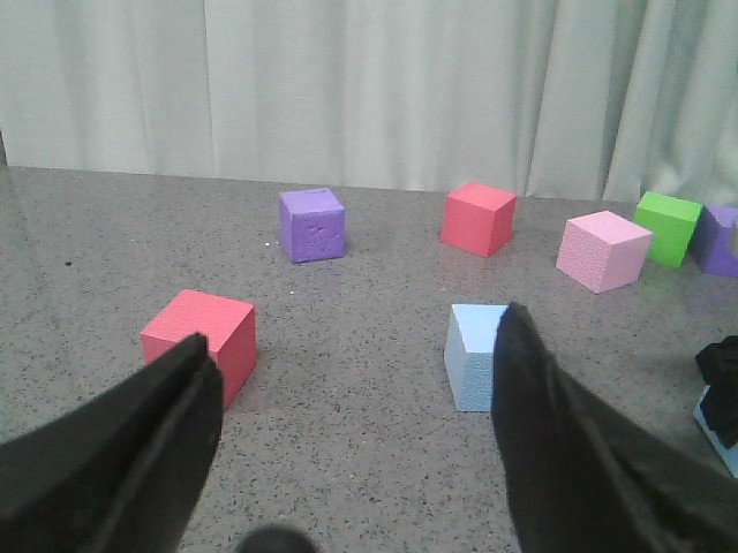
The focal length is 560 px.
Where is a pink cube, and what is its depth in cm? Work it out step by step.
Location: (226, 319)
Edges: (160, 312), (254, 363)
Span in the image = √((254 − 160)² + (363 − 312)²) = 107 px
Actual span ≈ 8.4 cm
Distance from the camera = focal length × actual span / span in the image = 560 × 8.4 / 107 = 44.0 cm
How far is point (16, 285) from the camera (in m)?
0.553
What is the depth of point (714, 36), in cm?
70.1
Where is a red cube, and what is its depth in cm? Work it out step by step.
Location: (480, 210)
Edges: (445, 209), (511, 228)
Span in the image = √((511 − 445)² + (228 − 209)²) = 69 px
Actual span ≈ 8.2 cm
Distance from the camera = focal length × actual span / span in the image = 560 × 8.2 / 69 = 66.6 cm
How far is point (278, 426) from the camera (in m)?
0.413
